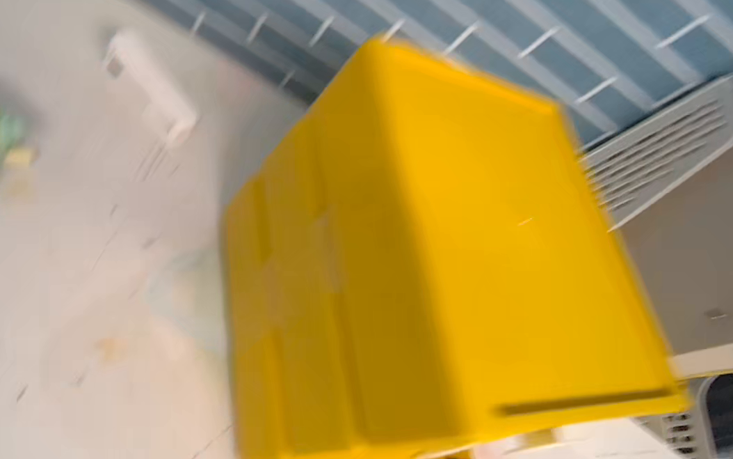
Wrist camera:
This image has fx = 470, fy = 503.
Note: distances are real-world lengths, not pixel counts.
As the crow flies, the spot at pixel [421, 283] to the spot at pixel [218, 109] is 367 mm.
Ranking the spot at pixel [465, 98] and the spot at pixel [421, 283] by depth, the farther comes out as the spot at pixel [465, 98].
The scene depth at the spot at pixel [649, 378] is 312 mm.
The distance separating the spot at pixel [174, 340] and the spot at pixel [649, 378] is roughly 319 mm.
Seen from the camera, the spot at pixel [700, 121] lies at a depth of 530 mm.
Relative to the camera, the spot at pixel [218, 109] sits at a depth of 502 mm.
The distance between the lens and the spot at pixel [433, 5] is 503 mm.
